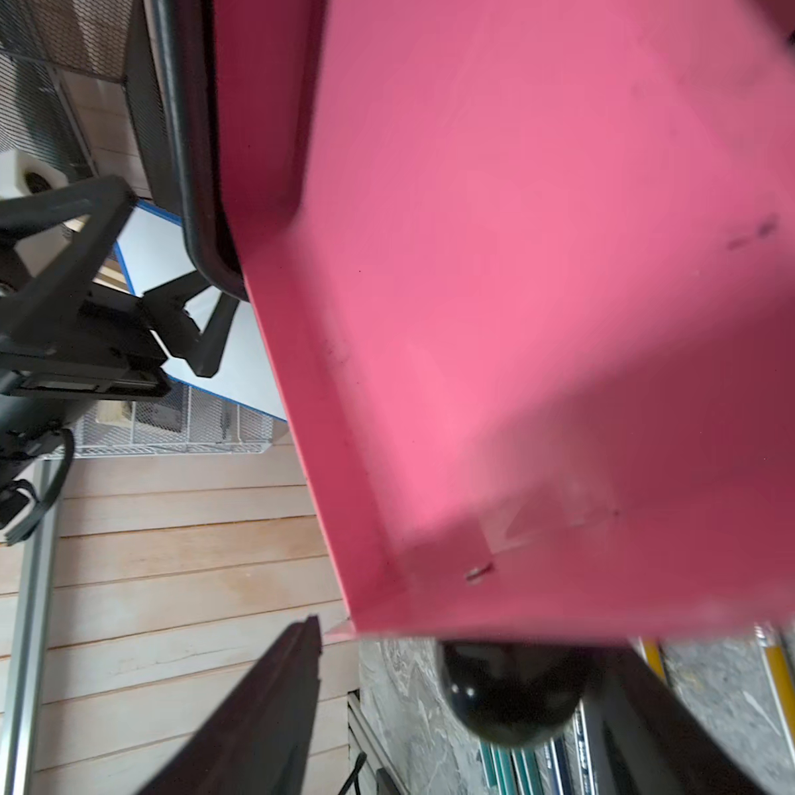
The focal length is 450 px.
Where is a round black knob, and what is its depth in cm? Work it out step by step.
Position in the image: (507, 693)
Endpoints: (442, 693), (581, 698)
Apparent size = √((581 − 442)² + (698 − 693)²) = 139 px
Real size ≈ 2.6 cm
Distance from the camera = focal length × real size ÷ apparent size = 450 × 2.6 ÷ 139 = 8.4 cm
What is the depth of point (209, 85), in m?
0.132
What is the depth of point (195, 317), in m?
0.311
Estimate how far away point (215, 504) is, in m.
0.718
